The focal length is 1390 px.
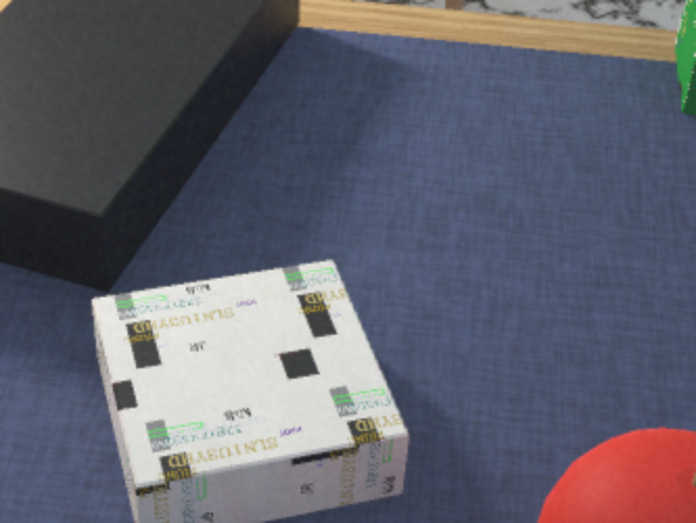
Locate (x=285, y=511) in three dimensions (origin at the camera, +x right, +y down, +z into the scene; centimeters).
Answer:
(-1.9, 7.4, 41.2)

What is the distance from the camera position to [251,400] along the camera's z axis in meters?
0.411

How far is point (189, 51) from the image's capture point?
1.753ft

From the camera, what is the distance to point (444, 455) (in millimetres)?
436

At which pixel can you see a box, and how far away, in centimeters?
(245, 400), 41.1 centimeters

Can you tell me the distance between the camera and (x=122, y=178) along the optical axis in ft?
1.555

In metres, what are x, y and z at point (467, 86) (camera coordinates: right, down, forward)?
(0.050, -0.074, 0.588)

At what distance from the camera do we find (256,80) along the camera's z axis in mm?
579

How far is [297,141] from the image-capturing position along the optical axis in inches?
21.81

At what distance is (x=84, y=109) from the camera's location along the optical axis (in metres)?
0.503

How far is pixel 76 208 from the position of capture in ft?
1.514
